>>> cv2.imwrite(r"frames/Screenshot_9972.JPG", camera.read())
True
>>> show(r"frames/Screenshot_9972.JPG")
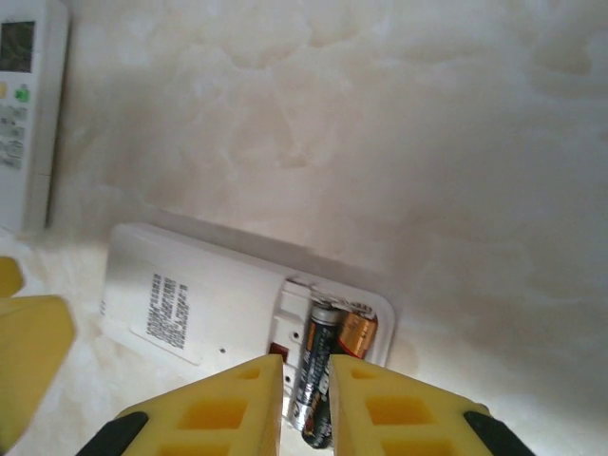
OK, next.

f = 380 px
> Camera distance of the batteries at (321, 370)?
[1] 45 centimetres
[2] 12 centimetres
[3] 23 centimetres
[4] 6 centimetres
[2] 12 centimetres
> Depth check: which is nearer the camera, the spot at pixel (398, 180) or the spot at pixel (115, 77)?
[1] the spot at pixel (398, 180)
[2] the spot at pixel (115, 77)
[1] the spot at pixel (398, 180)
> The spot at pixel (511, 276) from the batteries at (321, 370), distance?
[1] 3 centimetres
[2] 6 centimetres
[2] 6 centimetres
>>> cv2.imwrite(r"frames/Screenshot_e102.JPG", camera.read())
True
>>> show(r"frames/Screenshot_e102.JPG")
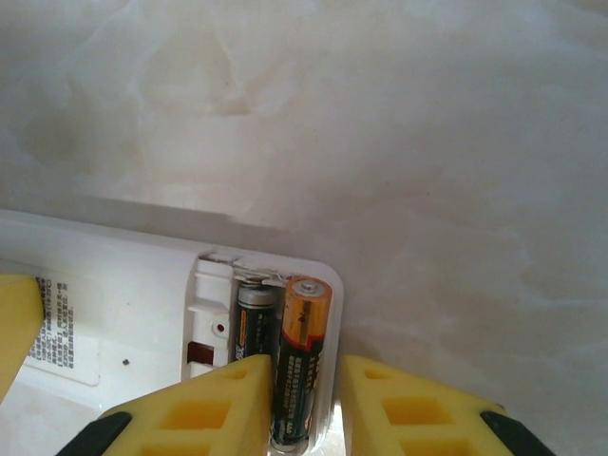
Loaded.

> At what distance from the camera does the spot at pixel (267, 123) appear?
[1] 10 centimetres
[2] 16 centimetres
[1] 10 centimetres
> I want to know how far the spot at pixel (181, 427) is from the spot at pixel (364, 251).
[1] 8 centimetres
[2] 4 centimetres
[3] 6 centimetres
[3] 6 centimetres
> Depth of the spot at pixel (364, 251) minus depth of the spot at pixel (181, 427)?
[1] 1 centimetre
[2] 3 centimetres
[2] 3 centimetres
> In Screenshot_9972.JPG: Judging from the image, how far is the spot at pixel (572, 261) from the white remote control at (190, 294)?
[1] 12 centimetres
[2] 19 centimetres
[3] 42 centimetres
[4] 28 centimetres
[1] 12 centimetres
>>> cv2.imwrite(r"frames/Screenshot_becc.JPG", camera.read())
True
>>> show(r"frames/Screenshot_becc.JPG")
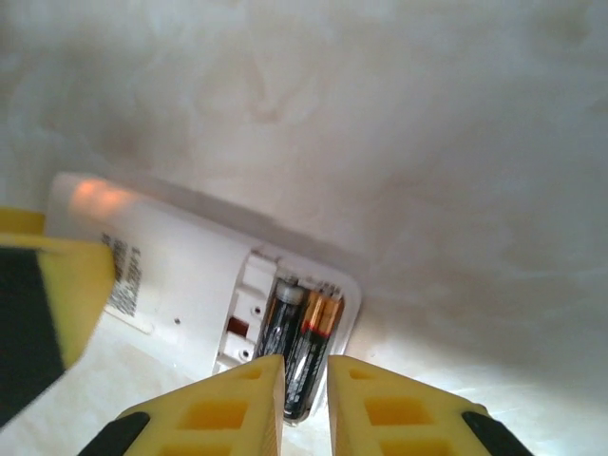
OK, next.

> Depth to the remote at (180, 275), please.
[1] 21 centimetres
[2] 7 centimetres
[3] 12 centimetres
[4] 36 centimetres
[3] 12 centimetres
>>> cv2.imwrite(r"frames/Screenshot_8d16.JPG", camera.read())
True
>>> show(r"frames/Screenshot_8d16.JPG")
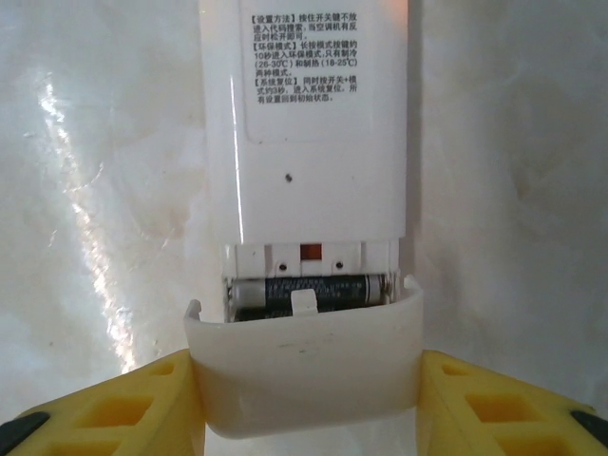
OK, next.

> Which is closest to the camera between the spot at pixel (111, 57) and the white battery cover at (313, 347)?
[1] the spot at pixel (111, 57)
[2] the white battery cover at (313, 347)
[2] the white battery cover at (313, 347)
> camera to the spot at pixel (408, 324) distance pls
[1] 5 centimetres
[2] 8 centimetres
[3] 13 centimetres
[2] 8 centimetres
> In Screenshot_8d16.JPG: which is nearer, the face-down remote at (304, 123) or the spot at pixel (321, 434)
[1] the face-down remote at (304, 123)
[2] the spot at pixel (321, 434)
[1] the face-down remote at (304, 123)
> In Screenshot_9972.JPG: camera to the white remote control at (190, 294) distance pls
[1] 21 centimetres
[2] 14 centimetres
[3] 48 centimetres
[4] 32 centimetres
[2] 14 centimetres
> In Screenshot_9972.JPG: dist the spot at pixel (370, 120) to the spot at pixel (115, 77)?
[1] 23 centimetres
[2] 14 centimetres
[2] 14 centimetres
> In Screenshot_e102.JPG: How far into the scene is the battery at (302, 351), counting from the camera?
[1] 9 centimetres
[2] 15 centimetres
[1] 9 centimetres
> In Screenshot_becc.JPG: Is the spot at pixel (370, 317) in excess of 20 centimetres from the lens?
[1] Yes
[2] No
[2] No
